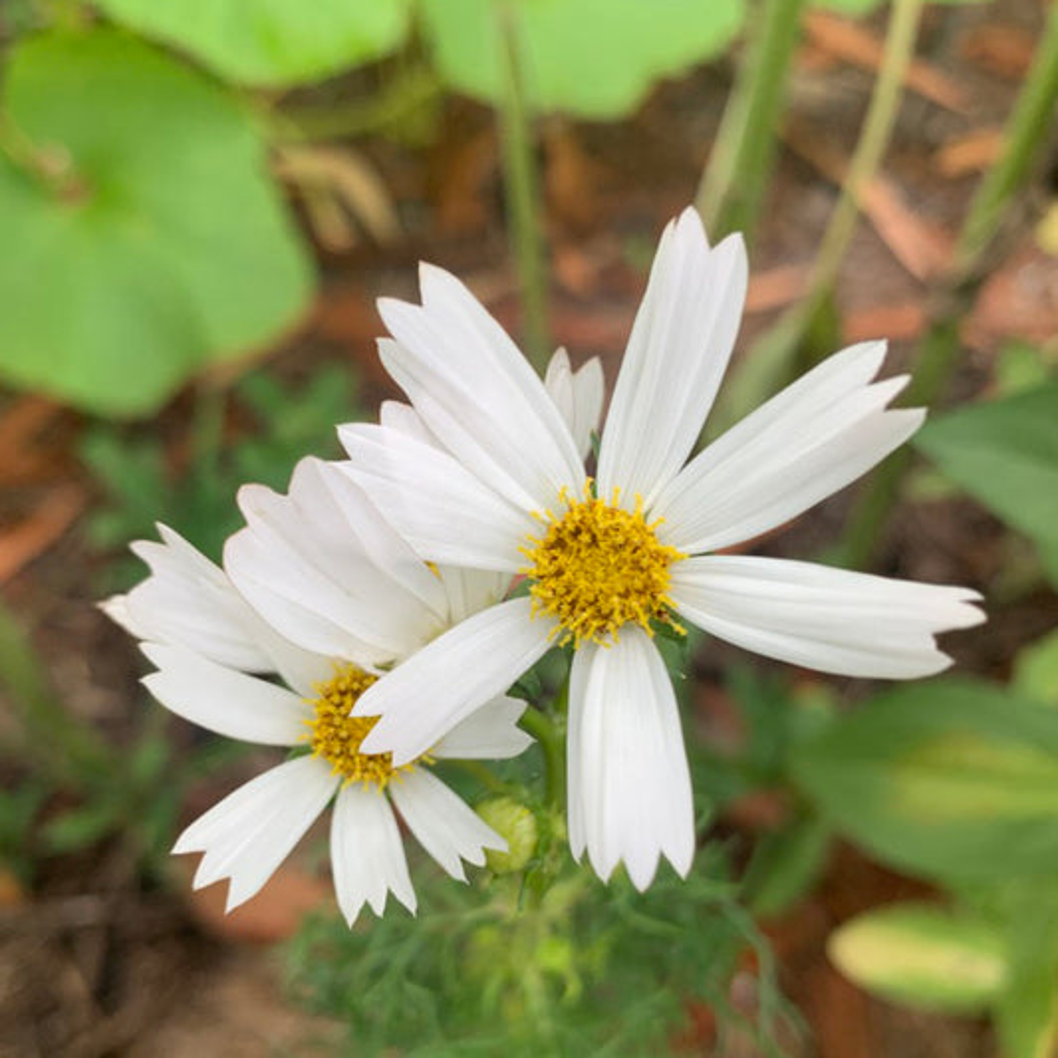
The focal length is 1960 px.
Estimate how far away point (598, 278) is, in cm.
38.1
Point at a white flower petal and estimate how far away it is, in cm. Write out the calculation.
Position in the image: (824, 616)
Opposite edges: (669, 588), (975, 624)
Size in the image = sqrt((975 - 669)^2 + (624 - 588)^2) = 308 px
Real size: about 2.7 cm
Distance = focal length * real size / size in the image = 1960 * 2.7 / 308 = 17.2 cm
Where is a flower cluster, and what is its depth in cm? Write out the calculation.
Position in the image: (517, 580)
Opposite edges: (177, 842), (898, 390)
Size in the image = sqrt((898 - 177)^2 + (842 - 390)^2) = 851 px
Real size: about 7.7 cm
Distance = focal length * real size / size in the image = 1960 * 7.7 / 851 = 17.7 cm
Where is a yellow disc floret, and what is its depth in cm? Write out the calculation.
Position in the image: (598, 568)
Opposite edges: (530, 536), (677, 626)
Size in the image = sqrt((677 - 530)^2 + (626 - 536)^2) = 172 px
Real size: about 1.6 cm
Distance = focal length * real size / size in the image = 1960 * 1.6 / 172 = 18.2 cm
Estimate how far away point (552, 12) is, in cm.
35.1
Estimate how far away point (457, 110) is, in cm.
38.2
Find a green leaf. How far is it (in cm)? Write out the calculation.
Position in the image: (922, 957)
Opposite edges: (828, 939), (1007, 971)
Size in the image = sqrt((1007 - 828)^2 + (971 - 939)^2) = 182 px
Real size: about 2.7 cm
Distance = focal length * real size / size in the image = 1960 * 2.7 / 182 = 29.1 cm
